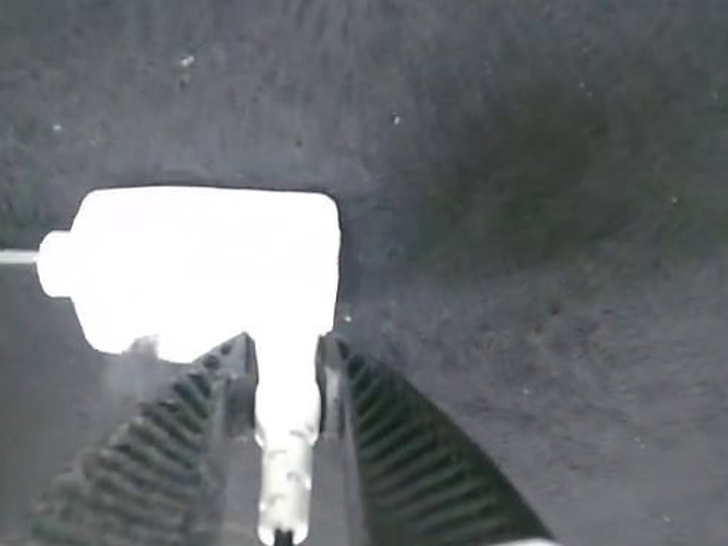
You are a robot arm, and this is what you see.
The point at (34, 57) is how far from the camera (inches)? 4.2 in
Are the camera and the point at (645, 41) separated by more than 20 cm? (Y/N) N
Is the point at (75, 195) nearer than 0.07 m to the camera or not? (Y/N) N
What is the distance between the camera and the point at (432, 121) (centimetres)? 11.3 cm
